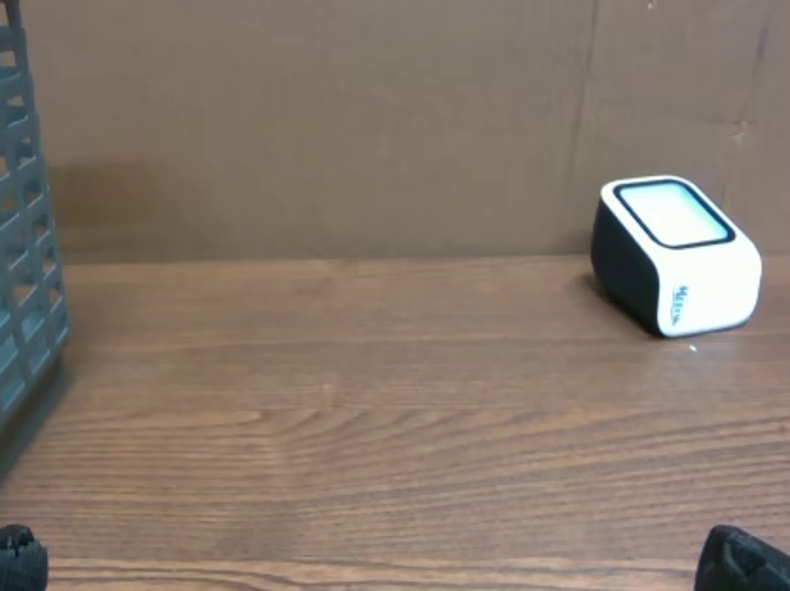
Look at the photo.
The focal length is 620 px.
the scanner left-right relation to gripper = right
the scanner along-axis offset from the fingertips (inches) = 14
